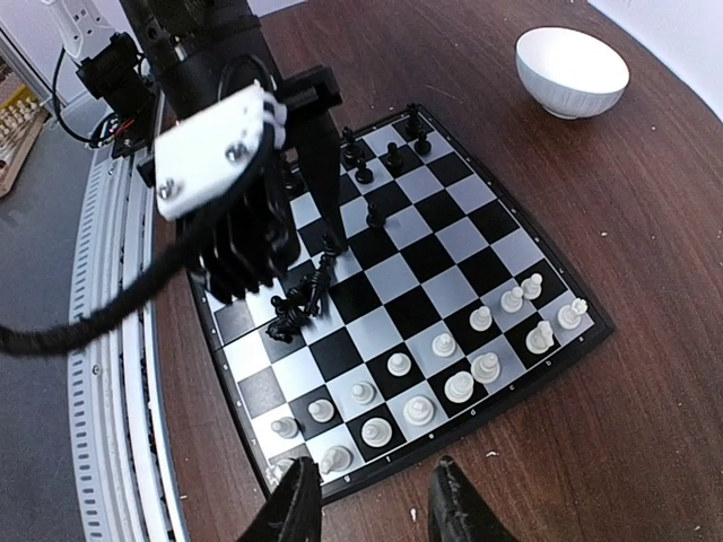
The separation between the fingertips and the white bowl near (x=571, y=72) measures 17.2in.
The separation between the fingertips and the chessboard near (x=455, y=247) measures 8.7in.
